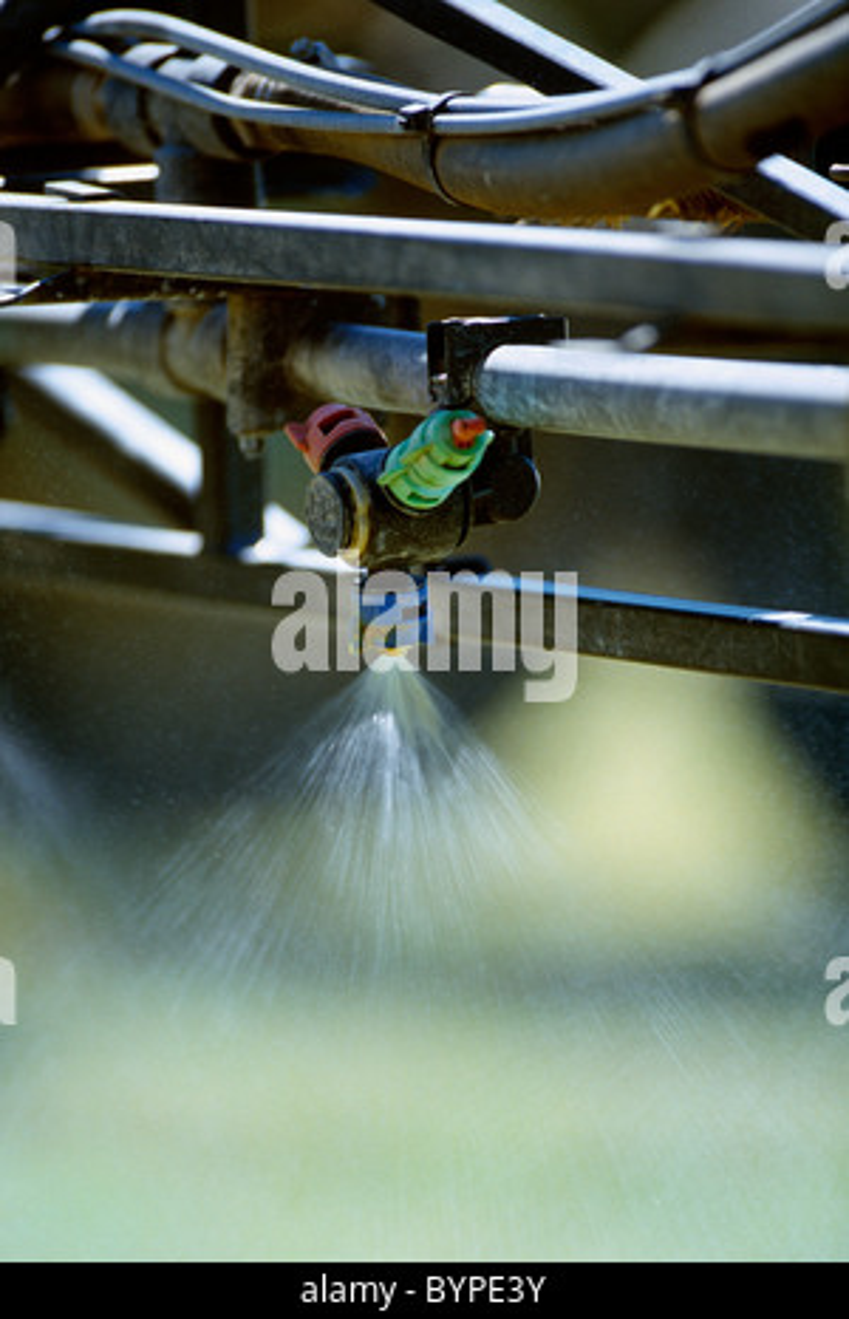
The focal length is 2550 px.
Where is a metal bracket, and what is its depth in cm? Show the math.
Pixel: (476, 346)
Edges: (428, 375), (561, 318)
Span in the image = sqrt((561 - 428)^2 + (375 - 318)^2) = 145 px
Real span: about 3.8 cm
Distance = focal length * real span / span in the image = 2550 * 3.8 / 145 = 66.8 cm
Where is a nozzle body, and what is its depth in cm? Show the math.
Pixel: (391, 485)
Edges: (309, 488), (471, 485)
Span in the image = sqrt((471 - 309)^2 + (488 - 485)^2) = 162 px
Real span: about 4.5 cm
Distance = focal length * real span / span in the image = 2550 * 4.5 / 162 = 70.8 cm
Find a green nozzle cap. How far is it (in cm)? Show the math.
Pixel: (437, 459)
Edges: (394, 499), (482, 420)
Span in the image = sqrt((482 - 394)^2 + (499 - 420)^2) = 118 px
Real span: about 3.2 cm
Distance = focal length * real span / span in the image = 2550 * 3.2 / 118 = 69.2 cm
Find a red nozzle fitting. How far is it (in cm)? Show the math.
Pixel: (335, 434)
Edges: (292, 440), (380, 431)
Span in the image = sqrt((380 - 292)^2 + (440 - 431)^2) = 88 px
Real span: about 2.6 cm
Distance = focal length * real span / span in the image = 2550 * 2.6 / 88 = 75.3 cm
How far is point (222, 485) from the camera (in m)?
0.972
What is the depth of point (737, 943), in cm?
94.9
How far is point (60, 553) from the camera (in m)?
0.971
